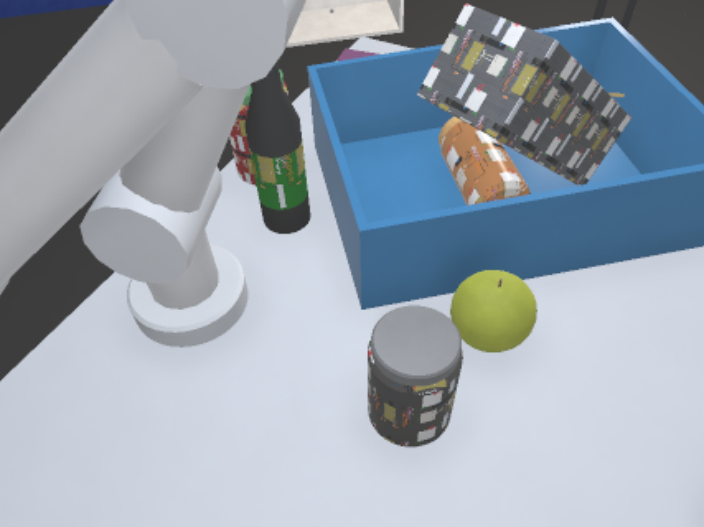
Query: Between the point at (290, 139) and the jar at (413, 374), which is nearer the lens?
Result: The jar at (413, 374)
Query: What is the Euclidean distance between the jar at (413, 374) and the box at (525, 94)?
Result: 11.1 inches
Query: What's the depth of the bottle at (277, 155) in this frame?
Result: 25.4 inches
